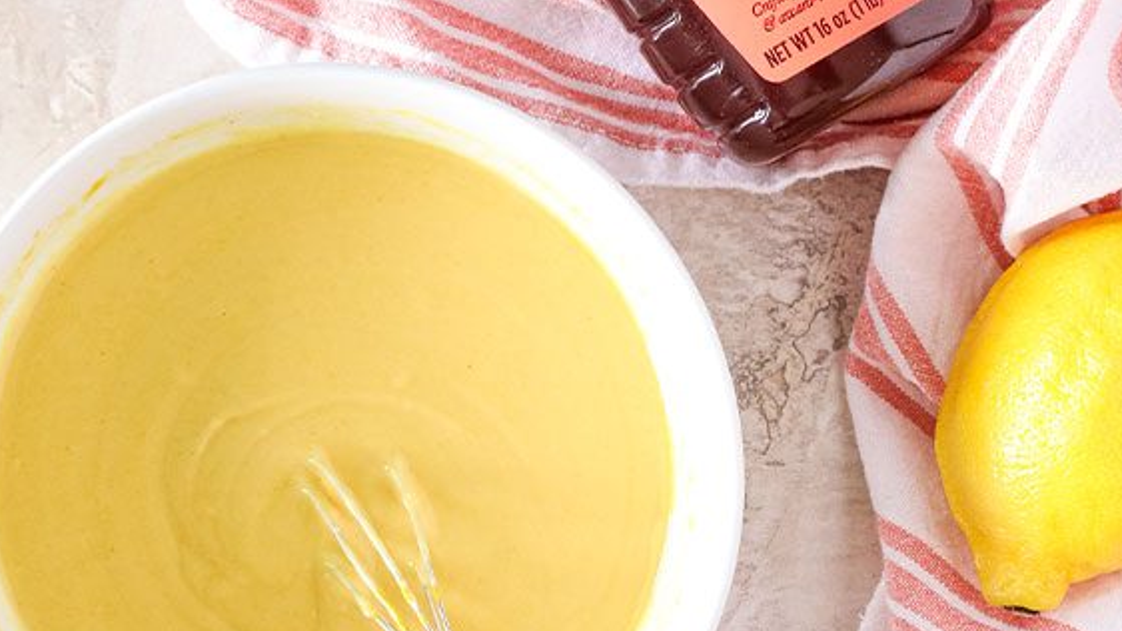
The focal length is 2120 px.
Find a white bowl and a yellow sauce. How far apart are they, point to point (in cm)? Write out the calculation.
White bowl: pixel (528, 168), depth ≈ 44.9 cm
Yellow sauce: pixel (346, 374), depth ≈ 45.1 cm
Offset in the image plane ≈ 5.8 cm
Depth offset = 45.1 − 44.9 = 0.2 cm
Total distance = √(offset in the image plane² + depth offset²) = √(5.8² + 0.2²) = 5.8 cm
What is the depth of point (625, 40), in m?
0.468
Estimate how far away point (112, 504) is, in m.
0.449
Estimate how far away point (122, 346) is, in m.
0.448
